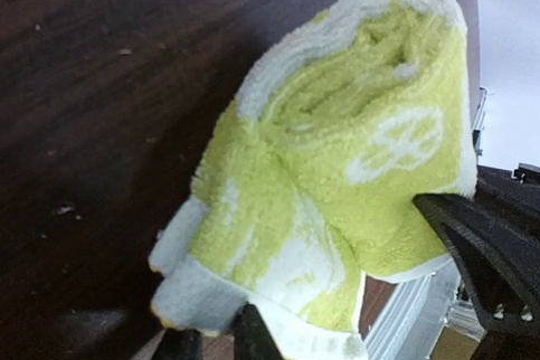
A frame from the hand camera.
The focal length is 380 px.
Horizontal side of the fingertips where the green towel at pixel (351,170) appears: right
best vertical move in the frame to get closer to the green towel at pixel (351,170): up
